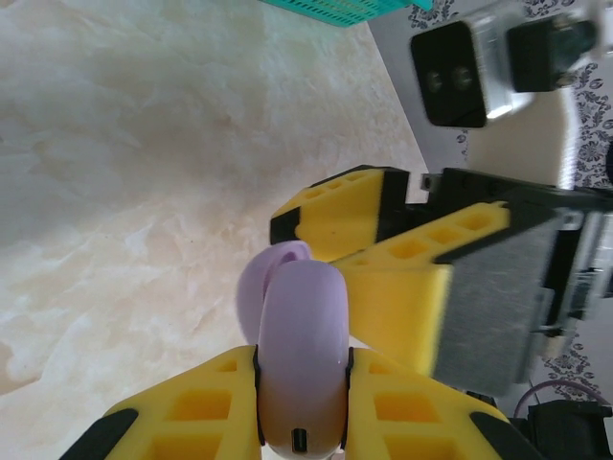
camera range to the lilac charging case at (300, 364): 7.6 cm
nearer of the point at (220, 147) and the point at (22, 306): The point at (22, 306)
distance camera to the point at (56, 363): 17.0 cm
camera range to the point at (99, 111): 21.6 cm
the point at (298, 387) distance to camera: 7.5 cm
